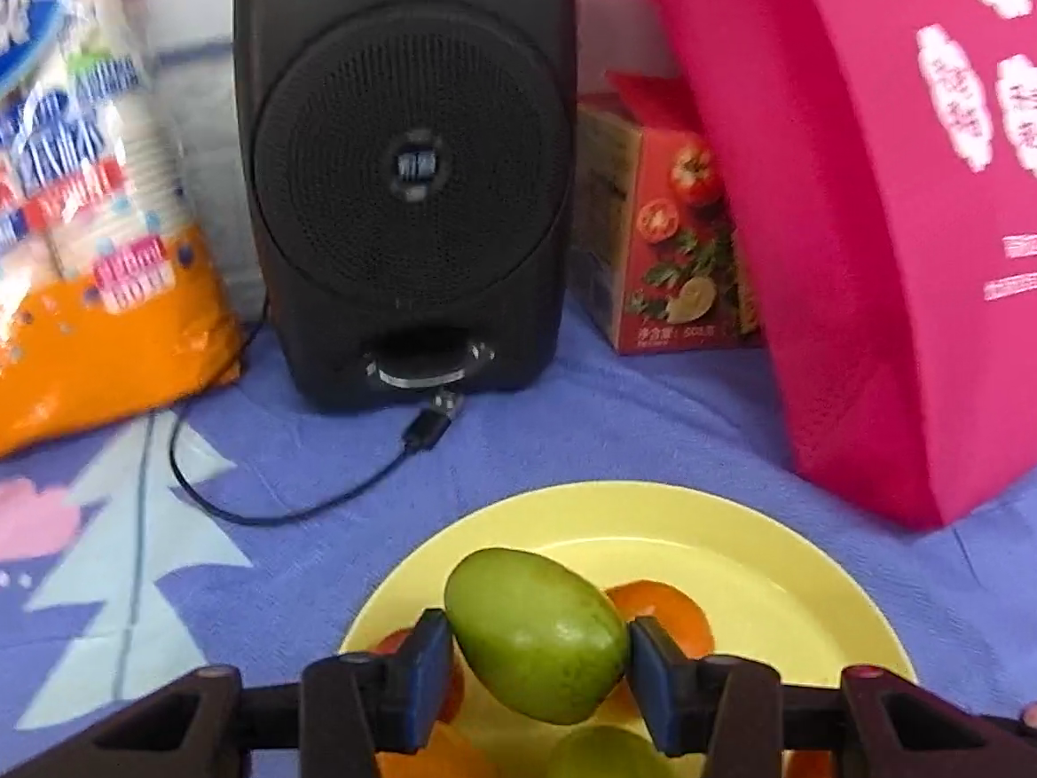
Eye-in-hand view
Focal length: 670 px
**Question:** The yellow plate at (778, 601): which way does the green mango at (541, 637) have to move to get there, right or left?
1) right
2) left
**Answer:** 1

**Question:** Which way does the black speaker at (408, 68) have to go in the picture to reach the green mango at (541, 637)? Up or down?
1) down
2) up
**Answer:** 1

**Question:** If a person carried the black speaker at (408, 68) to the tomato box at (659, 273), would they be moving it farther from the camera or closer to the camera?
1) closer
2) farther
**Answer:** 2

**Question:** Which way across the photo must the tomato box at (659, 273) be dragged so that it reaches the black speaker at (408, 68)? Select right or left.
1) left
2) right
**Answer:** 1

**Question:** Is the green mango at (541, 637) too wide for the fingers, given they open to 3 cm?
1) No
2) Yes
**Answer:** 2

**Question:** does moving the tomato box at (659, 273) to the pink bag at (886, 52) mean bringing it closer to the camera or farther from the camera?
1) farther
2) closer
**Answer:** 2

**Question:** The yellow plate at (778, 601) is the target. Does the green mango at (541, 637) need to go farther from the camera or closer to it to reach it? Select one.
1) farther
2) closer
**Answer:** 1

**Question:** Given that the pink bag at (886, 52) won't move, must the green mango at (541, 637) go left or right to reach it?
1) left
2) right
**Answer:** 2

